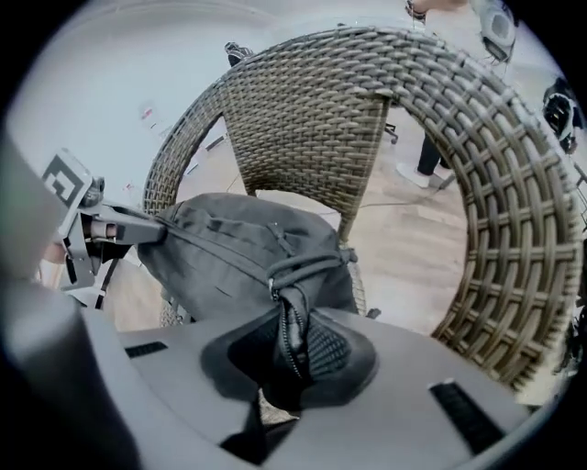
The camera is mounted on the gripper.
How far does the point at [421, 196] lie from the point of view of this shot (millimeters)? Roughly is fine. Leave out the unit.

741

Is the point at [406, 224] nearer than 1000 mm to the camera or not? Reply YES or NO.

YES

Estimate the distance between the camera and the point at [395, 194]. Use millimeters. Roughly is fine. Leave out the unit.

799

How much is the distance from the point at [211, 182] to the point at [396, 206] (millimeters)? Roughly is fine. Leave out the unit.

1757

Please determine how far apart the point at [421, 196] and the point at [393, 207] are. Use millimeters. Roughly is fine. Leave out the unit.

267

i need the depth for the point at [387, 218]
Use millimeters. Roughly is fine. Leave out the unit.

721

